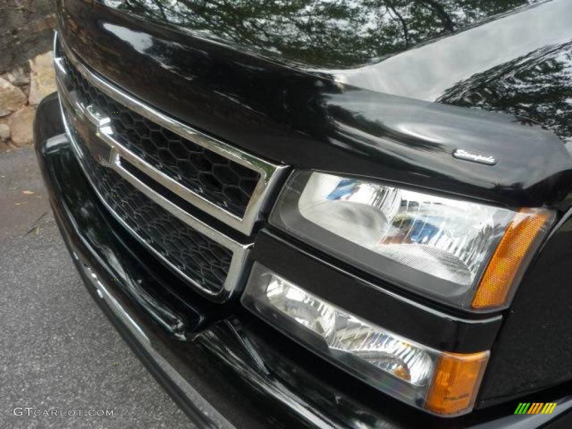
1. How long is the amber turn signal lens at column 509, row 257, measured along its longest visible side?
(a) 0.4 feet
(b) 0.6 feet
b
2. Out of the headlight lens at column 401, row 230 and the chrome grille surround at column 120, row 152, which one is the farther away?
(a) the headlight lens
(b) the chrome grille surround
b
3. How far away does the amber turn signal lens at column 509, row 257 sit from the point where this was shot?
(a) 3.0 feet
(b) 7.7 feet
(c) 4.8 feet
(d) 12.3 feet
c
